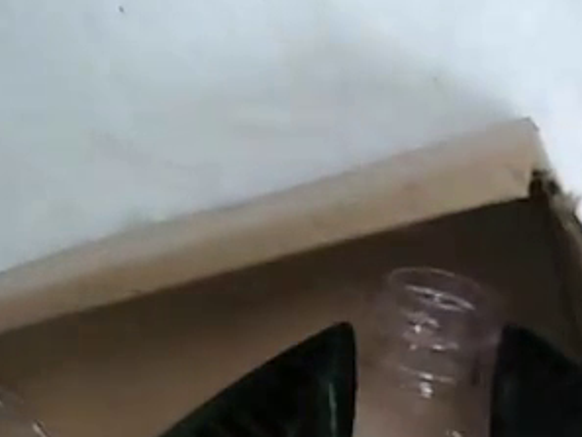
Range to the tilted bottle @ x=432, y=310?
Roughly 16.6cm.
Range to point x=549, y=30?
Roughly 14.6cm.
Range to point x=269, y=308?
Roughly 18.1cm.
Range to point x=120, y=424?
Roughly 19.8cm.
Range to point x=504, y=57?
Roughly 15.0cm.
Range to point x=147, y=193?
Roughly 17.4cm.
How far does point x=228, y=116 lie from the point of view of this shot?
Depth: 16.7cm.
